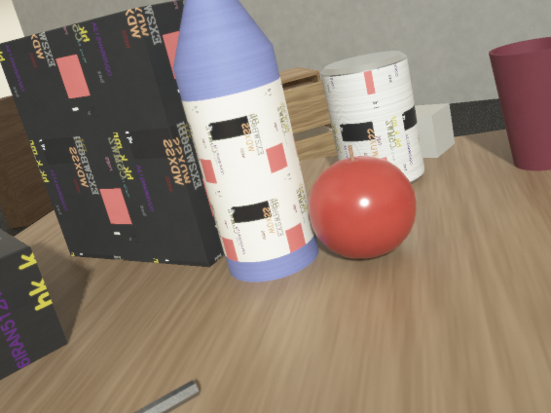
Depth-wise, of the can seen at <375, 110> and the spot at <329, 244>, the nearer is the spot at <329, 244>.
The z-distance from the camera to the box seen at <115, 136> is 430mm.
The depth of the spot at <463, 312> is 305mm.
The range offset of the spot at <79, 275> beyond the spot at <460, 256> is 119mm.
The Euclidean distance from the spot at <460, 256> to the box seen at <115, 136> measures 257mm.
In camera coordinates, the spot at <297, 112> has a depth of 1502mm.
